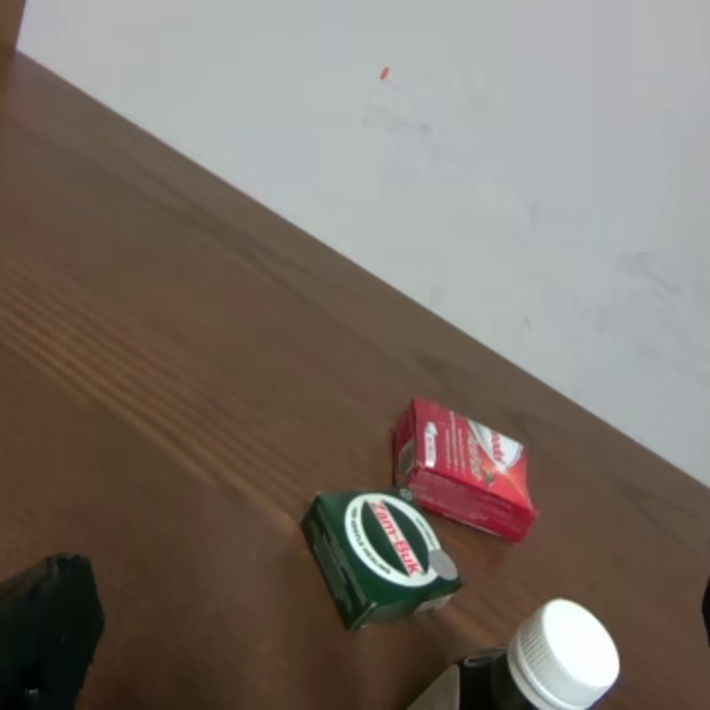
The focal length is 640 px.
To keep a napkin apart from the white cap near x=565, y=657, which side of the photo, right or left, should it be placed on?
left
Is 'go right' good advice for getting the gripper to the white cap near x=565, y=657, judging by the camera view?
yes
